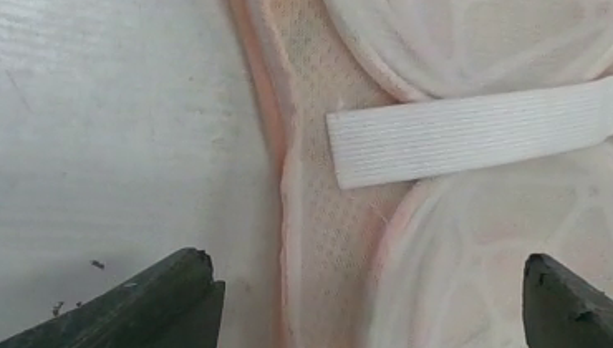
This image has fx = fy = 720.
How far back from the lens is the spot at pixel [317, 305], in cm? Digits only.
19.9
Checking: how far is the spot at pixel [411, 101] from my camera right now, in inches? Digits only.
8.5
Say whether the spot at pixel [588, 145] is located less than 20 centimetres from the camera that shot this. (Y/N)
N
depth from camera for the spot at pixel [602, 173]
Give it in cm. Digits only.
25.1
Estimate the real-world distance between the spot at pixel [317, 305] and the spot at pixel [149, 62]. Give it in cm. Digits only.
7.9
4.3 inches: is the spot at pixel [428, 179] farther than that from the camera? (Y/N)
Y
